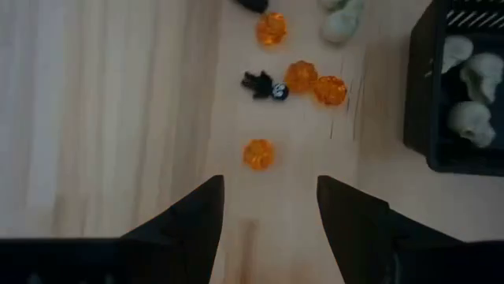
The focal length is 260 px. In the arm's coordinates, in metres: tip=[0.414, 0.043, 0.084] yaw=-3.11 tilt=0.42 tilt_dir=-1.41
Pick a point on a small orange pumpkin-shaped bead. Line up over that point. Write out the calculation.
Small orange pumpkin-shaped bead: at (260, 149)
Spot straight below the gripper: (274, 177)
Offset right in the image ≈ -0.009 m
Offset up in the image ≈ 0.020 m
Image right, in the arm's axes = (cos(yaw), sin(yaw)) = (cos(-3.11), sin(-3.11)) = (-1.000, -0.032)
Image up, in the arm's axes = (-sin(yaw), cos(yaw)) = (0.032, -1.000)
Move = offset right × image right + offset up × image up = -0.009 × (-1.000, -0.032) + 0.020 × (0.032, -1.000) = (0.010, -0.020) m
Target = tip + move = (0.414, 0.043) + (0.010, -0.020) = (0.424, 0.023) m
Distance to move = √(0.010² + (-0.020)²) = 0.022 m
Lined up before the move (within 0.02 m)? 0.022 ≥ 0.02, so no
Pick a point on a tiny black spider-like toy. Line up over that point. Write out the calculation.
Tiny black spider-like toy: at (260, 83)
Spot straight below the gripper: (274, 177)
Offset right in the image ≈ -0.009 m
Offset up in the image ≈ 0.068 m
Image right, in the arm's axes = (cos(yaw), sin(yaw)) = (cos(-3.11), sin(-3.11)) = (-1.000, -0.032)
Image up, in the arm's axes = (-sin(yaw), cos(yaw)) = (0.032, -1.000)
Move = offset right × image right + offset up × image up = -0.009 × (-1.000, -0.032) + 0.068 × (0.032, -1.000) = (0.011, -0.068) m
Target = tip + move = (0.414, 0.043) + (0.011, -0.068) = (0.425, -0.025) m
Distance to move = √(0.011² + (-0.068)²) = 0.069 m
Lined up before the move (within 0.02 m)? 0.069 ≥ 0.02, so no
